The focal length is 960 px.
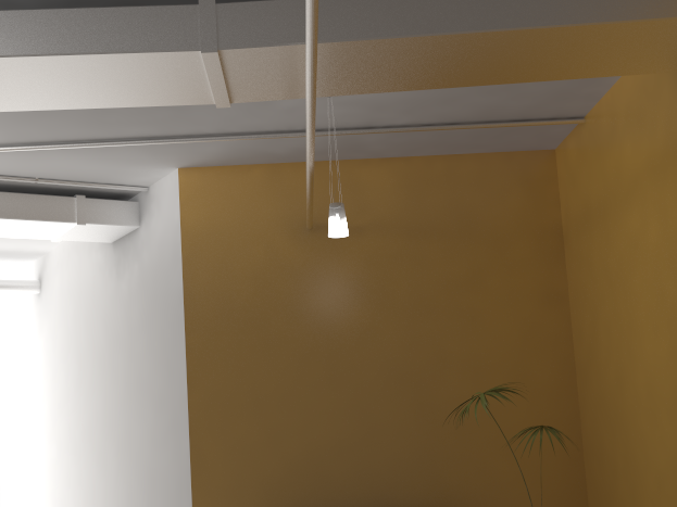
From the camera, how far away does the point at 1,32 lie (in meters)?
5.86

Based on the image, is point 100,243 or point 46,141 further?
point 100,243

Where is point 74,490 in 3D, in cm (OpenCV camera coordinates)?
(-357, 321, 1294)

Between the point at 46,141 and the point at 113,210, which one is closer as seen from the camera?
the point at 46,141

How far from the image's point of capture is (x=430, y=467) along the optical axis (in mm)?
9782

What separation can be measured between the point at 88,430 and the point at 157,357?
2.59m

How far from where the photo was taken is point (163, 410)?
1036 cm

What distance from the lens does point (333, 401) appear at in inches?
388

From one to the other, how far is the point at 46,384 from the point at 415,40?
10078 mm

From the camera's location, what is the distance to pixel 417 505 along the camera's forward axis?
382 inches

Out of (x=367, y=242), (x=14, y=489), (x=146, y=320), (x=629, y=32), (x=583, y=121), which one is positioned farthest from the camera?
(x=14, y=489)

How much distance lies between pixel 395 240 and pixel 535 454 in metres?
2.65

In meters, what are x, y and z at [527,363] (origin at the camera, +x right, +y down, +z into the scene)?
(1.97, 1.15, 10.00)

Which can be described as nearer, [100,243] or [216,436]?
[216,436]

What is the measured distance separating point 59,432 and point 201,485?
4.71m

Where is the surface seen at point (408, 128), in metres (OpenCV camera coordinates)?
(0.66, -1.19, 9.24)

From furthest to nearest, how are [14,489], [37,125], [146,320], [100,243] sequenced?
[14,489] → [100,243] → [146,320] → [37,125]

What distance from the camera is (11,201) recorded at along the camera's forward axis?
34.2ft

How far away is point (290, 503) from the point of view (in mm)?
9670

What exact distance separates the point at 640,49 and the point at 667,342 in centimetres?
234

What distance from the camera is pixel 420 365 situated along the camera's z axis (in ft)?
32.7

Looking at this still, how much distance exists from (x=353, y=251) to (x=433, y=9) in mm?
4444

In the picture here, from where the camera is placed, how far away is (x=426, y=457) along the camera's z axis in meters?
9.79
